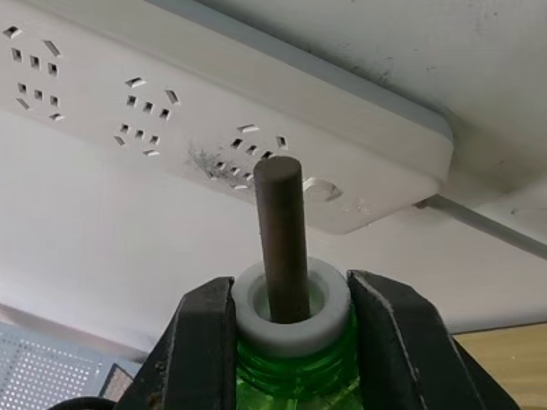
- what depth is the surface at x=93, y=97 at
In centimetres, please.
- 18.6 centimetres
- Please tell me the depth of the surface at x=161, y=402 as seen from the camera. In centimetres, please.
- 6.4 centimetres
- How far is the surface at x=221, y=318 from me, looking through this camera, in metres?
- 0.079 metres
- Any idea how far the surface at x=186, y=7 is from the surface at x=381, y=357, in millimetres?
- 129 millimetres
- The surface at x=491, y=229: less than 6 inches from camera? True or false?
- false
